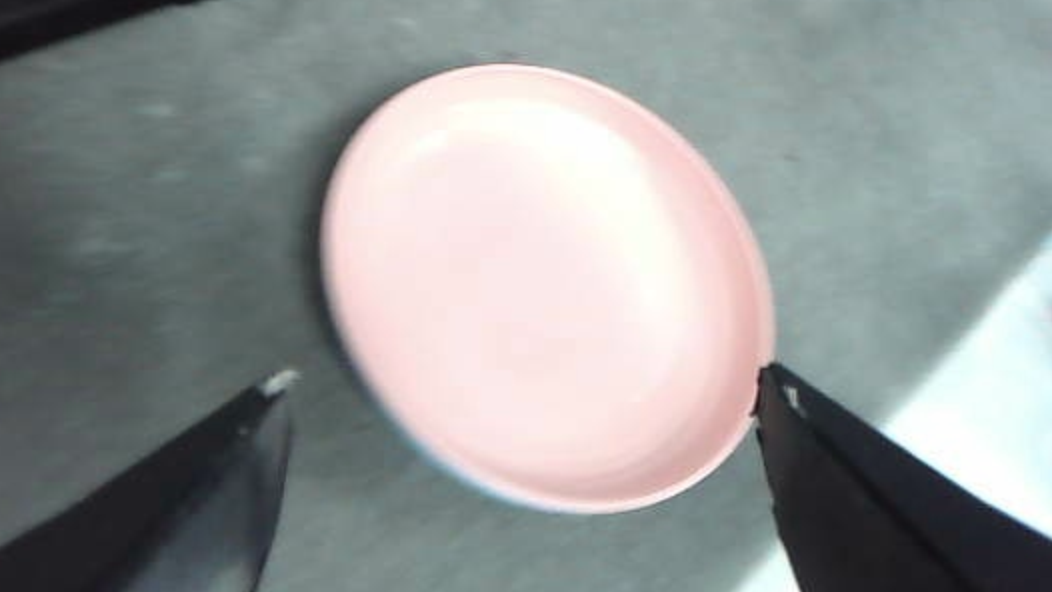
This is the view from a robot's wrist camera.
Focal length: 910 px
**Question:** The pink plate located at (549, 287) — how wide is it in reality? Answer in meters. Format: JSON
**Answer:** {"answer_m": 0.202}

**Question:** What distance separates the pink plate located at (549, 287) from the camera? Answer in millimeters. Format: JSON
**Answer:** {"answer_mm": 407}

